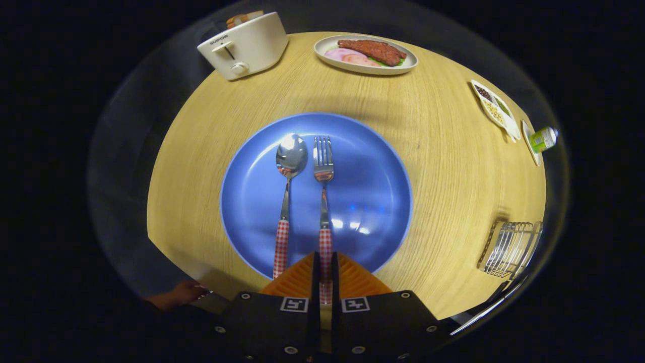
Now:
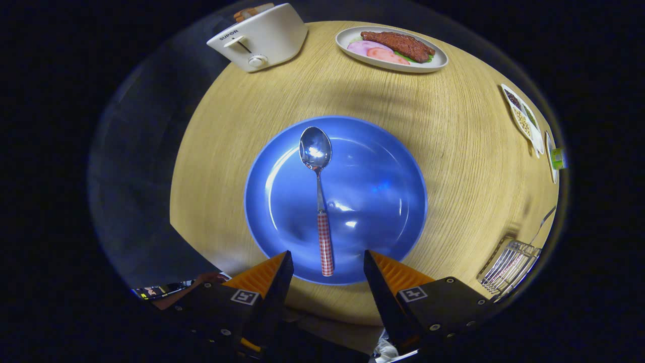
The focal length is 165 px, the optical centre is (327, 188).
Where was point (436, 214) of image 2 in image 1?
[421, 203]
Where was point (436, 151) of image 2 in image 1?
[411, 143]
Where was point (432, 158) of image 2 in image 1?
[408, 149]
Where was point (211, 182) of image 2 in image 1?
[187, 189]
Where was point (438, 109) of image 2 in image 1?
[410, 106]
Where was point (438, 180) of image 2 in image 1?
[418, 169]
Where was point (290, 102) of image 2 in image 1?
[267, 106]
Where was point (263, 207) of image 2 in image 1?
[240, 211]
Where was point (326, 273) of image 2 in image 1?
hidden
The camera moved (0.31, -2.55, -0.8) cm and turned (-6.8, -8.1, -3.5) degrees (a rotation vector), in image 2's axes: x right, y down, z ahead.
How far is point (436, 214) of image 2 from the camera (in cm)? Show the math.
Match in image 1: (421, 203)
Lens distortion: too large to triangulate
Depth by eye ≈ 16.6 cm
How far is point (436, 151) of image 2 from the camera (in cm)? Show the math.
Match in image 1: (411, 143)
Lens distortion: too large to triangulate
Depth by eye ≈ 16.8 cm
